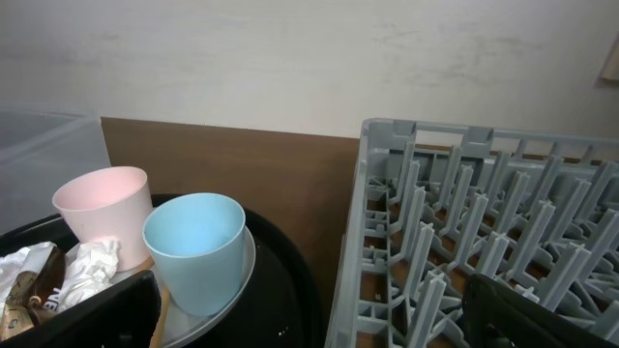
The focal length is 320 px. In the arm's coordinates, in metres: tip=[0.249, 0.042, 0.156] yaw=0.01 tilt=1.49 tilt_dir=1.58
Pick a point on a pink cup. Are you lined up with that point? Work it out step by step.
Pink cup: pixel (106, 220)
Spot straight below the gripper: below the picture
Error right in the picture ~ -0.172 m
Error up in the picture ~ 0.146 m
Picture right, in the arm's axes = (cos(yaw), sin(yaw)) = (cos(0.01), sin(0.01)) = (1.000, 0.010)
Picture up, in the arm's axes = (-sin(yaw), cos(yaw)) = (-0.010, 1.000)
Move = error right * picture right + error up * picture up = -0.172 * (1.000, 0.010) + 0.146 * (-0.010, 1.000) = (-0.173, 0.144) m
Target = tip + move = (0.249, 0.042) + (-0.173, 0.144) = (0.076, 0.186) m
Length of the move = sqrt((-0.173)**2 + 0.144**2) = 0.225 m
Lined up (within 0.02 m)? 0.225 >= 0.02, so no
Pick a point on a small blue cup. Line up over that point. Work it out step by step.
Small blue cup: pixel (194, 227)
Spot straight below the gripper: below the picture
Error right in the picture ~ -0.099 m
Error up in the picture ~ 0.152 m
Picture right, in the arm's axes = (cos(yaw), sin(yaw)) = (cos(0.01), sin(0.01)) = (1.000, 0.010)
Picture up, in the arm's axes = (-sin(yaw), cos(yaw)) = (-0.010, 1.000)
Move = error right * picture right + error up * picture up = -0.099 * (1.000, 0.010) + 0.152 * (-0.010, 1.000) = (-0.101, 0.151) m
Target = tip + move = (0.249, 0.042) + (-0.101, 0.151) = (0.148, 0.193) m
Length of the move = sqrt((-0.101)**2 + 0.151**2) = 0.182 m
Lined up already (within 0.02 m)? 0.182 >= 0.02, so no
